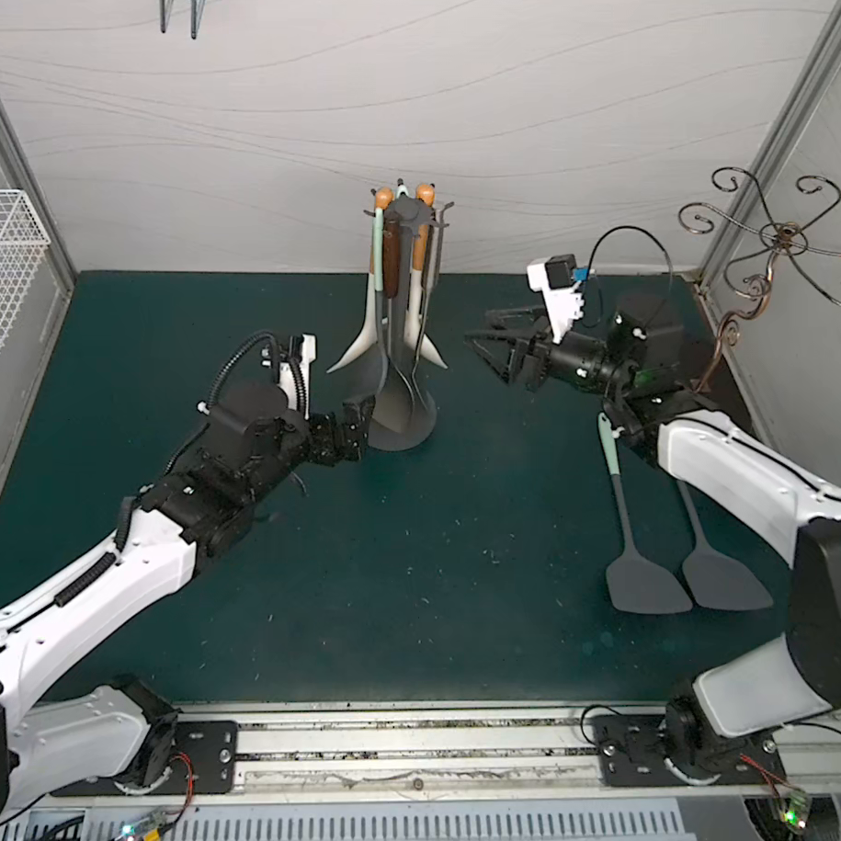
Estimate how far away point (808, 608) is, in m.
0.470
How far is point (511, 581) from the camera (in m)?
0.887
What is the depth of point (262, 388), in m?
0.630
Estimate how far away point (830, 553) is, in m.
0.450
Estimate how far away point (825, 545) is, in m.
0.453
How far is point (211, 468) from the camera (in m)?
0.615
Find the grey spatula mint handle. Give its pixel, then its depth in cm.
(636, 585), 85.3 cm
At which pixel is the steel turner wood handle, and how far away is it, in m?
(399, 214), 0.737 m
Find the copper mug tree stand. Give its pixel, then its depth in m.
(760, 261), 0.864 m
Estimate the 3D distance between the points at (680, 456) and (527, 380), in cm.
18.0
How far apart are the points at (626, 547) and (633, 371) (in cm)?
34.3
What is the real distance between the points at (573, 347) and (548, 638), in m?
0.374
